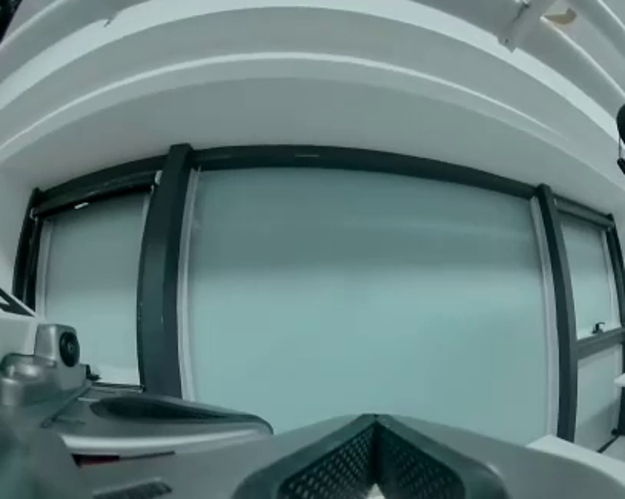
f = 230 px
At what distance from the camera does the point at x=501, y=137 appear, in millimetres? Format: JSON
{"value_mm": 687}
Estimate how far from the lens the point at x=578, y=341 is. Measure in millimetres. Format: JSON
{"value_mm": 639}
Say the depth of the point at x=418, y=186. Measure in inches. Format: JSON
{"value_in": 36.4}
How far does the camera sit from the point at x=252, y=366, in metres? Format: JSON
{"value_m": 0.706}
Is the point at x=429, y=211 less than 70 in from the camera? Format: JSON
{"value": true}
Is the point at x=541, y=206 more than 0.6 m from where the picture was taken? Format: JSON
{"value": true}
